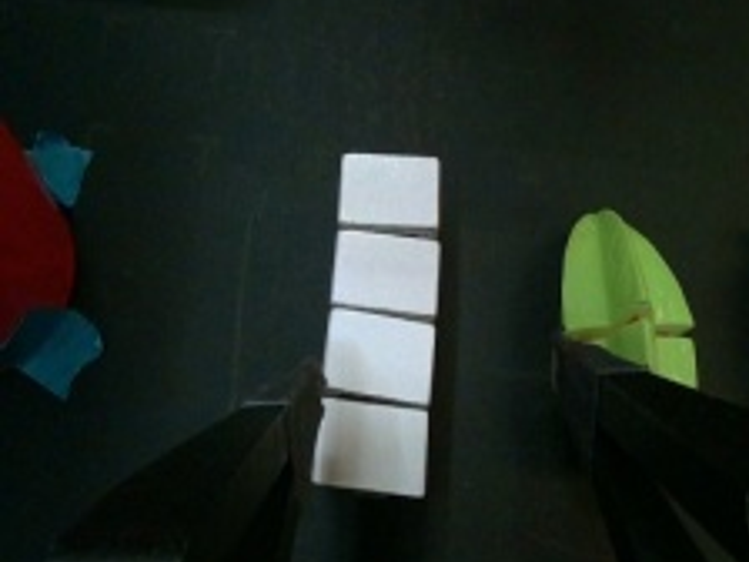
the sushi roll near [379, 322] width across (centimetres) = 3.3
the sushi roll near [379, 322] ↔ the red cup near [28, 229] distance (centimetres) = 11.0
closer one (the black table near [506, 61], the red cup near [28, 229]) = red cup
